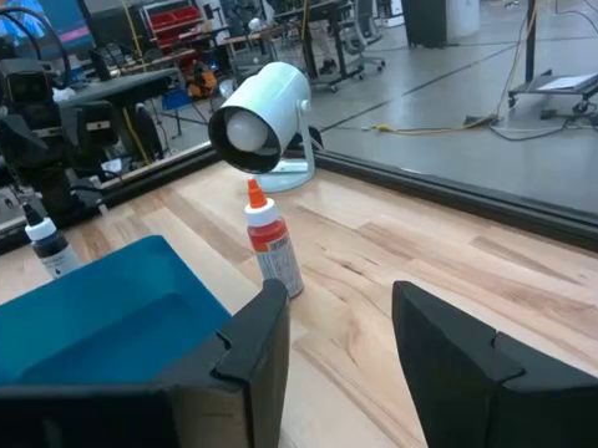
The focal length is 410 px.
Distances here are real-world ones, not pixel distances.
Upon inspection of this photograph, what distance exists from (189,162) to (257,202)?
1.620 feet

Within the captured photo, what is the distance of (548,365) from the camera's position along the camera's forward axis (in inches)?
2.42

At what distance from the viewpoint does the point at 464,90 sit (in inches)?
143.26

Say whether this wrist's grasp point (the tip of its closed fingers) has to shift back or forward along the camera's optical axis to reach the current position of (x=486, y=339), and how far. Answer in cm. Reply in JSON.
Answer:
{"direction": "back", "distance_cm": 3.8}

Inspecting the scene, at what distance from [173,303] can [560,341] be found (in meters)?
0.346

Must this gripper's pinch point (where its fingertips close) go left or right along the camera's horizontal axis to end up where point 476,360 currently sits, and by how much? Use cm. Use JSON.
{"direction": "right", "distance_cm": 1.7}

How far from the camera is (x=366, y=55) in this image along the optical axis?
15.741 feet

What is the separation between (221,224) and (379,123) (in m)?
3.020

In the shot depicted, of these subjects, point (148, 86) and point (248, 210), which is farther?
point (148, 86)

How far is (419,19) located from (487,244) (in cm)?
468.6

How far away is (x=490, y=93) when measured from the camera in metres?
3.385

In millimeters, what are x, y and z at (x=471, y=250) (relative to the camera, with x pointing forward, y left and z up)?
(391, -168, -26)

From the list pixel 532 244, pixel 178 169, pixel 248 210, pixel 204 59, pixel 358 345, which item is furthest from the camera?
pixel 204 59

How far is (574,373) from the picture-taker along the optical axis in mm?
60

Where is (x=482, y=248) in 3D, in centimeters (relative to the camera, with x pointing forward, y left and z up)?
(38.9, -17.8, -2.4)

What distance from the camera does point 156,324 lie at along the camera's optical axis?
40.4 cm

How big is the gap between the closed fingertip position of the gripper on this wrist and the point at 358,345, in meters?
0.229

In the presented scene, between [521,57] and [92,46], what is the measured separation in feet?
12.493

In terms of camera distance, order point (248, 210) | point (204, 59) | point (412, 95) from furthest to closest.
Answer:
point (204, 59)
point (412, 95)
point (248, 210)

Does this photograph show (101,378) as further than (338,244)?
No

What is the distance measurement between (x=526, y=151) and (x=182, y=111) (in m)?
3.389

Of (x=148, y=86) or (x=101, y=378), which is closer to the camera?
(x=101, y=378)

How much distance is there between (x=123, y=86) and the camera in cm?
126.2

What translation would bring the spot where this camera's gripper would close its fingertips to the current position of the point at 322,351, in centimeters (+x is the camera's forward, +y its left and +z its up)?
(21.5, -0.7, -8.3)

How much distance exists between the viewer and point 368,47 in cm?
486.0

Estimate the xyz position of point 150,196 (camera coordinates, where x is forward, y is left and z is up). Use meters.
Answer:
(0.734, 0.269, 0.050)

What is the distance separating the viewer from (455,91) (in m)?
3.664
